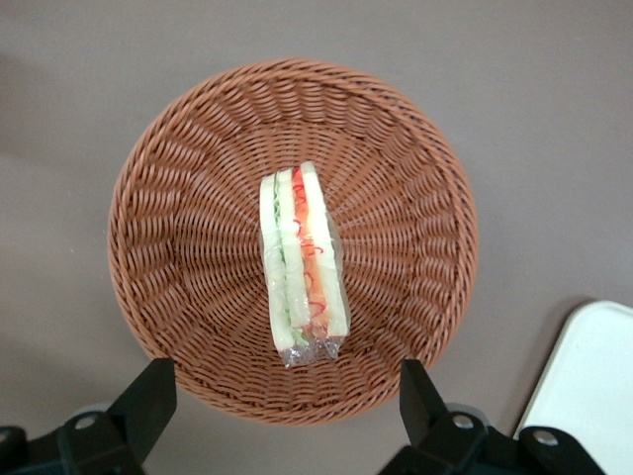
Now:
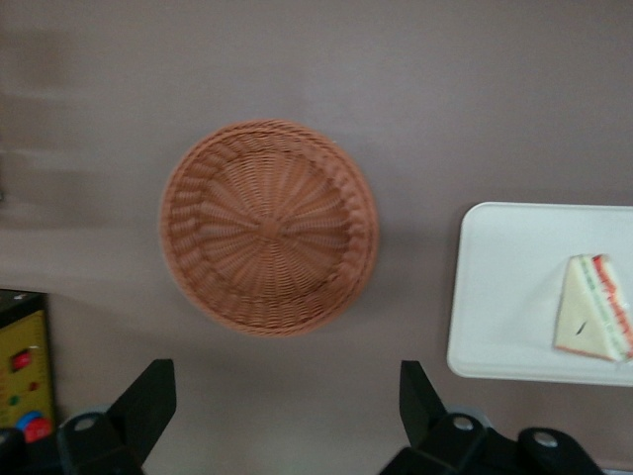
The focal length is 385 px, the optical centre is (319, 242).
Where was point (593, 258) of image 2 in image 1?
out of view
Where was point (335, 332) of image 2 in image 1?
[337, 427]
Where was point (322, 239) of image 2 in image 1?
[367, 286]
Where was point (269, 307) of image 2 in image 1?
[253, 366]
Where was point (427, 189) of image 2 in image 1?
[535, 258]
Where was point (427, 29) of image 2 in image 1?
[611, 34]
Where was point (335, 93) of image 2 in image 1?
[454, 79]
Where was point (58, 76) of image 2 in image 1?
out of view
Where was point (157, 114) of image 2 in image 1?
[174, 15]
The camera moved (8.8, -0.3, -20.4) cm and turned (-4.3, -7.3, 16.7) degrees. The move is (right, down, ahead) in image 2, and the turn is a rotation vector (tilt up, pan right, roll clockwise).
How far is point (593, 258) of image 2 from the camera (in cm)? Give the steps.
Same point in image 1: out of view, so can't triangulate
Depth ~ 53.2 cm
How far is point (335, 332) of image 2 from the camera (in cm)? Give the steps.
Same point in image 1: (337, 427)
Lens distortion: small
With the camera's turn undone = (337, 427) rotated by (4.3, 7.3, -16.7) degrees = (433, 377)
Shift in x = 433 - 335 = 98 px
Pixels from centre = 433 - 319 = 114 px
Depth = (focal length * move right - pixels from centre * move ahead) / shift = (385 * 8.8 - 114 * (-20.4)) / 98 = (3388 - (-2325.6)) / 98 = 5713.6 / 98 = 58.3 cm
